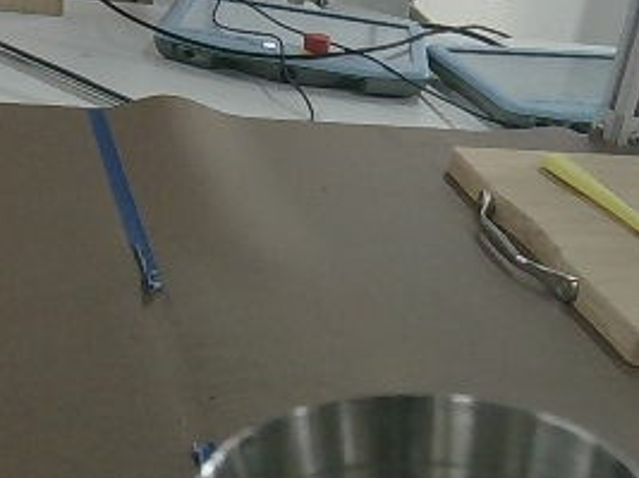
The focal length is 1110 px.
- What distance separates the surface at column 396, row 328 from the camera? Answer in a sentence.
- Along the camera's viewing axis, the surface at column 396, row 328 is 20.2 inches out.
- depth check: the surface at column 431, row 240 beyond the surface at column 132, row 445? True or false?
- true
- Of the surface at column 94, row 201 and the surface at column 175, row 381, which is a longer way from the camera? Answer in a sentence.
- Of the pair the surface at column 94, row 201 and the surface at column 175, row 381, the one farther out is the surface at column 94, row 201.
- So how far away from us is the surface at column 154, row 180 in this picture? Answer in a sentence.
- The depth at the surface at column 154, row 180 is 24.6 inches.
- Report the depth value at the surface at column 582, row 273. Answer in a sentence.
- Judging by eye, the surface at column 582, row 273 is 22.1 inches from the camera.
- I need the actual distance from the surface at column 154, row 180 to the surface at column 94, row 201, not the on-screen one. Answer in a sentence.
- The distance from the surface at column 154, row 180 to the surface at column 94, row 201 is 1.9 inches.
- Report the point-to-point distance between the surface at column 175, row 381 and the surface at column 132, row 445. Answer in a sentence.
- As the crow flies, the surface at column 175, row 381 to the surface at column 132, row 445 is 1.9 inches.
